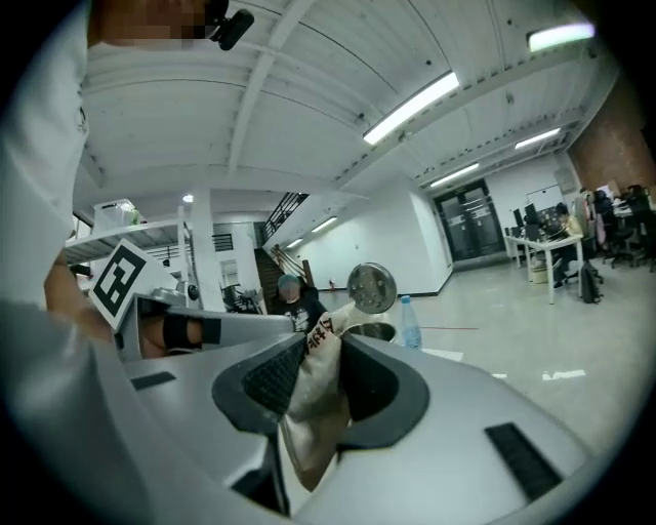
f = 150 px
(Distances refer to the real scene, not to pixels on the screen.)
How far from pixel [214, 155] is pixel [258, 187]? Answer: around 0.77 metres
what is distance of pixel [270, 131] to the camera Answer: around 1.47 metres
How far is pixel [245, 246] from me, looking through this camera? Answer: around 3.55 metres
Depth comparison between pixel [278, 178] and pixel [419, 230]: which is farther? Answer: pixel [419, 230]
Is pixel [402, 291] out past 1.6 metres from the camera? (Y/N) Answer: Y
